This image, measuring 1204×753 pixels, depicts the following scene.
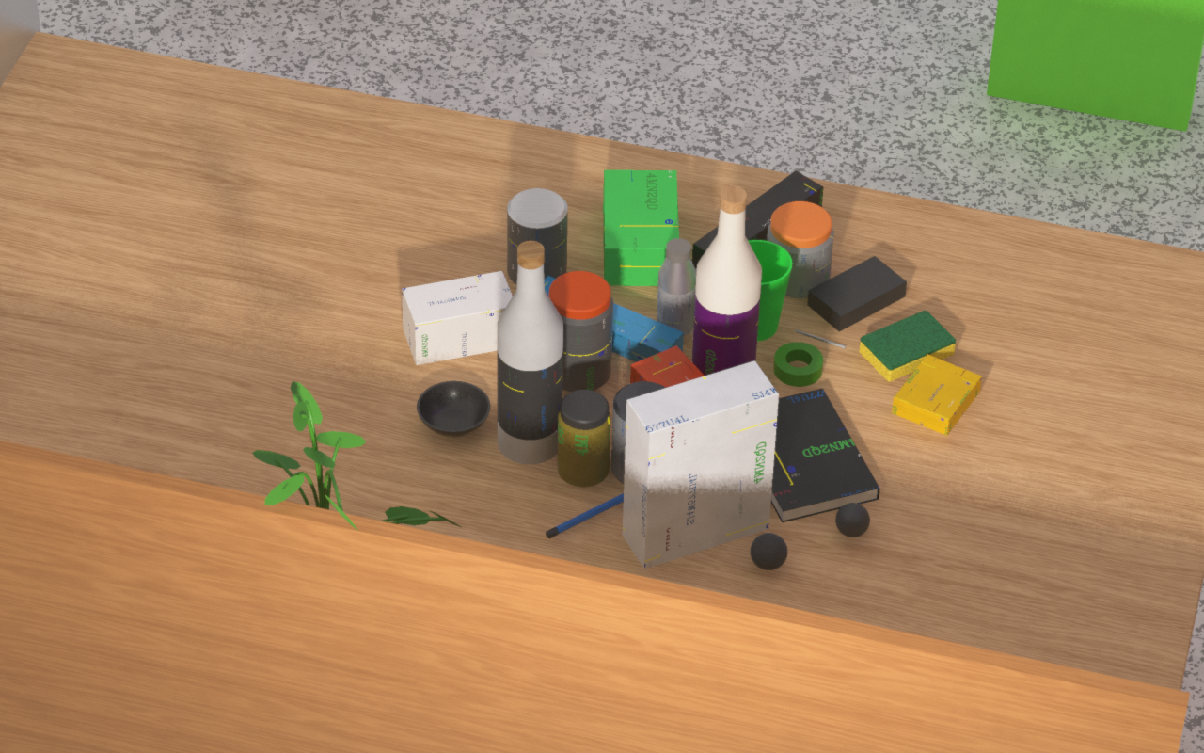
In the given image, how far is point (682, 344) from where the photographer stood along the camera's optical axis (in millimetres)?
4195

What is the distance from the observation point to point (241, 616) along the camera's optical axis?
3709mm

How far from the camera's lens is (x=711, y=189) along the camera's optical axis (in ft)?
14.54

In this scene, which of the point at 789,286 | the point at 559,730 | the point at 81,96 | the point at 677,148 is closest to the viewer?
the point at 559,730

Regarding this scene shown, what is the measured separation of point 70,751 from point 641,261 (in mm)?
924

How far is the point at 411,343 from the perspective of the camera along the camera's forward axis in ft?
13.73

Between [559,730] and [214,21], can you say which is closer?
[559,730]

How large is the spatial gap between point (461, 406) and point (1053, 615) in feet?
2.46

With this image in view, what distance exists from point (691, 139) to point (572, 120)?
198 mm

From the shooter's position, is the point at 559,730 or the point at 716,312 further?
the point at 716,312

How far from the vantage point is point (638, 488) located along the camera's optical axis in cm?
388.3

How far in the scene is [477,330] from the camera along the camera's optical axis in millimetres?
4172

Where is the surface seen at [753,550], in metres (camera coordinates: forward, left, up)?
(3.926, -0.172, -0.196)

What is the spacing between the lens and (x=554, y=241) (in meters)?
4.23

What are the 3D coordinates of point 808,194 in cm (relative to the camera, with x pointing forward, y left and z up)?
(437.1, -26.0, 22.9)

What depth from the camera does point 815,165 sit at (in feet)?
18.18

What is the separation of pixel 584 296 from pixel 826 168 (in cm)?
152.3

